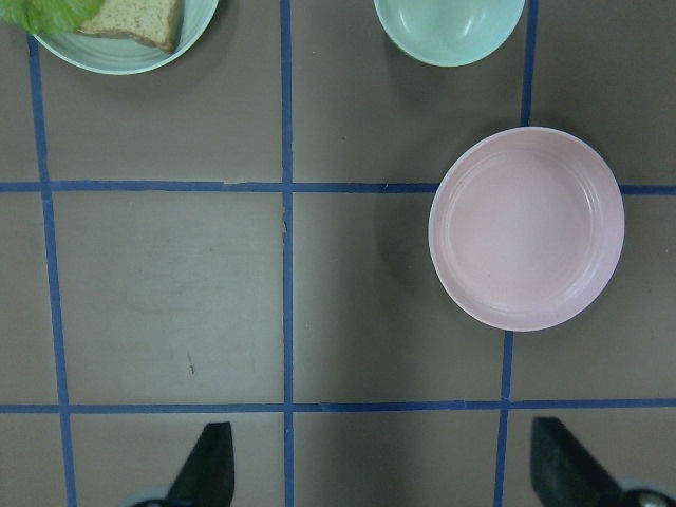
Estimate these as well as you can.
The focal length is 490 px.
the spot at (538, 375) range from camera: 0.54 meters
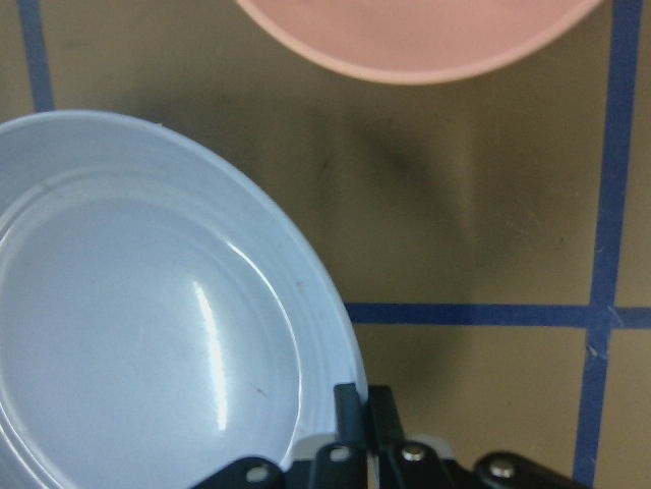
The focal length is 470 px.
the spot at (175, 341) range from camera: 0.21 meters
